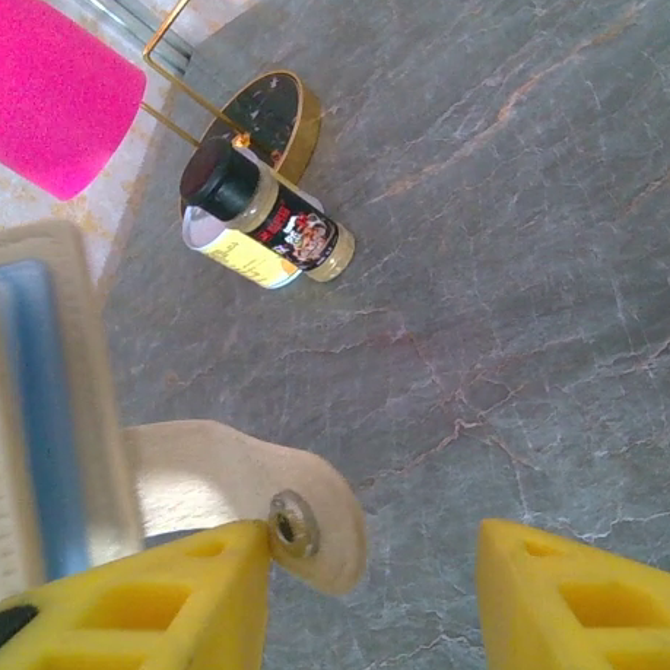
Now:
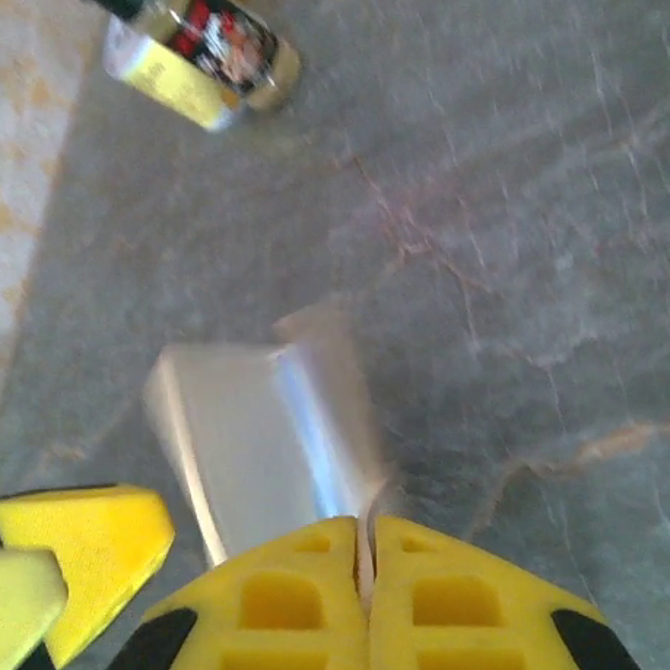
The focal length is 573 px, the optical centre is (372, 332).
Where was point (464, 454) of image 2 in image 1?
hidden
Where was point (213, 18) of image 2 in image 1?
[292, 218]
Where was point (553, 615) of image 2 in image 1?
on the gripper
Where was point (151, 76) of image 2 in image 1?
[226, 250]
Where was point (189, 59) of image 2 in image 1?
[265, 244]
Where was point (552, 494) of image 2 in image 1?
hidden
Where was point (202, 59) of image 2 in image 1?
[277, 245]
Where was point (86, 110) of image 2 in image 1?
[134, 246]
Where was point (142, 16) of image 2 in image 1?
[237, 219]
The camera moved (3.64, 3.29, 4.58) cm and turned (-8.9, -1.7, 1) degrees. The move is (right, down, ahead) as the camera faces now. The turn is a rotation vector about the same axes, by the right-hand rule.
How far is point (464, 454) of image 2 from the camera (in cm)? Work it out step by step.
Match in image 1: hidden, so can't triangulate
Depth: about 18.6 cm
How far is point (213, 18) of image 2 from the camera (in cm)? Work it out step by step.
Match in image 1: (292, 218)
Lens distortion: small
Corrected for the turn = (292, 218) rotated by (8.9, 1.7, -1) degrees = (303, 124)
Disparity in y = 124 - 18 = 106 px
Pixels from centre = 124 - 332 = -208 px
Depth = (focal length * move down - pixels from centre * move ahead) / disparity = (573 * 3.29 - (-208) * 4.58) / 106 = (1885.17 - (-952.64)) / 106 = 2837.81 / 106 = 26.8 cm
